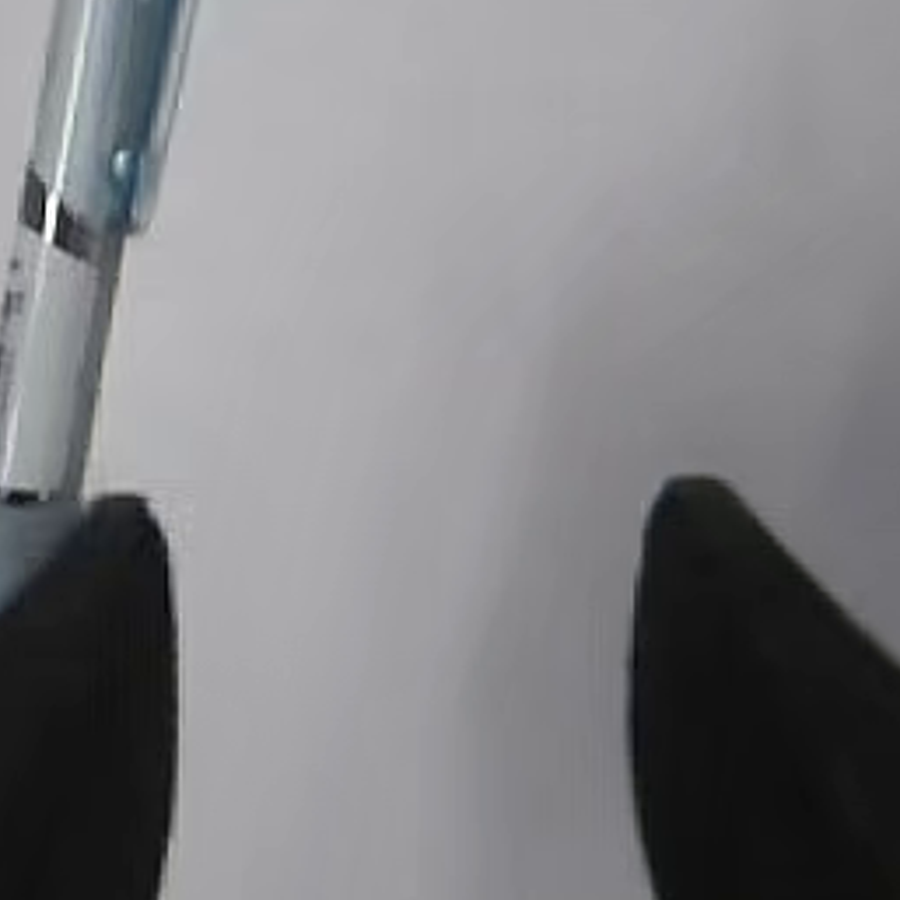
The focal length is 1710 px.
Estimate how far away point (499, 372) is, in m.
0.215
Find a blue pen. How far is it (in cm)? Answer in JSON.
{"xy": [99, 159], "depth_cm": 21.3}
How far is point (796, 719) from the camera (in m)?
0.088
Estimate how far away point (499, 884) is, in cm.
21.8
